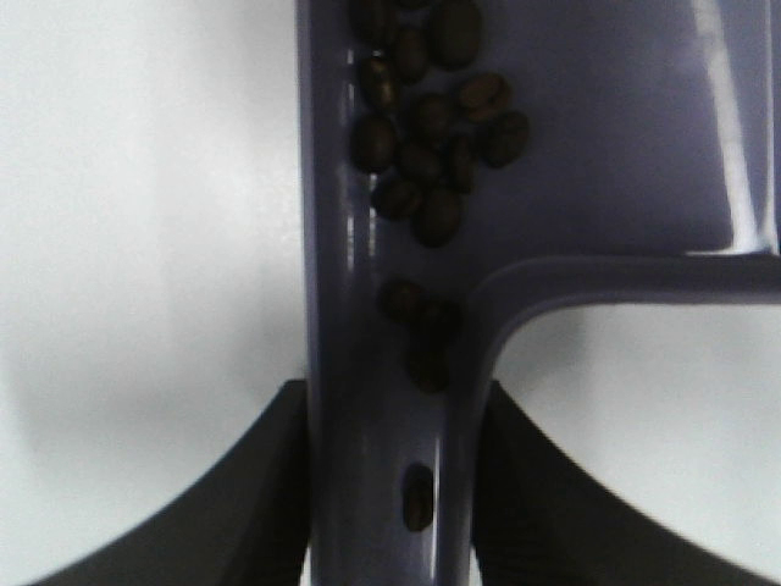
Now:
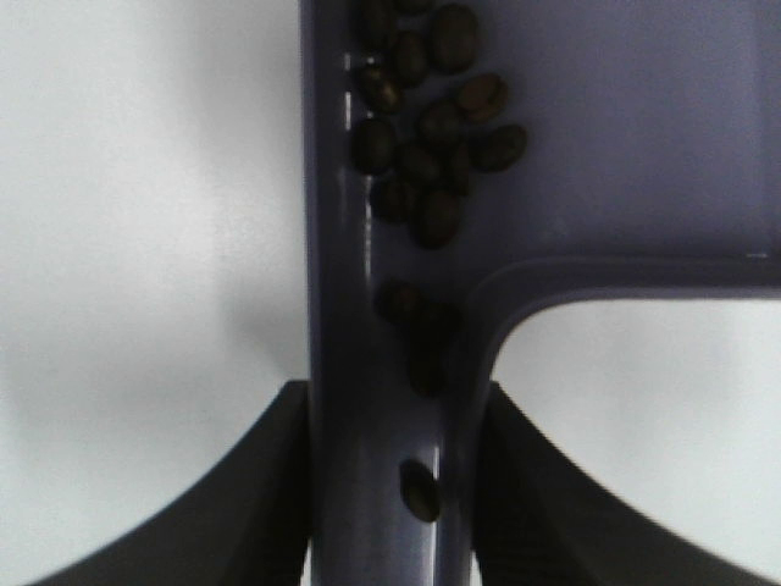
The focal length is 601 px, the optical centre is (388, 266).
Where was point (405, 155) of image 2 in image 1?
moved
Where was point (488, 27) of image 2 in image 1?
moved
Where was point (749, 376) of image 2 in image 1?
out of view
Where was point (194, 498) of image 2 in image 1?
on the gripper
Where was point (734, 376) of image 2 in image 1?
out of view
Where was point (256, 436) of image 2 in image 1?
on the gripper
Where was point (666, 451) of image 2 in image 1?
out of view
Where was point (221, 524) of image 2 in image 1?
on the gripper
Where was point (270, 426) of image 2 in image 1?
on the gripper
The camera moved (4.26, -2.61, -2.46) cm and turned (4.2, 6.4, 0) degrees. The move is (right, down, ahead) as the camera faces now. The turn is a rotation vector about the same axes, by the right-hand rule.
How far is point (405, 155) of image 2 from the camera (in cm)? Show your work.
Match in image 1: it moved, so can't triangulate
Depth: about 10.7 cm
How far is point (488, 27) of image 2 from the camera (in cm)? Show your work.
Match in image 1: it moved, so can't triangulate
Depth: about 10.6 cm
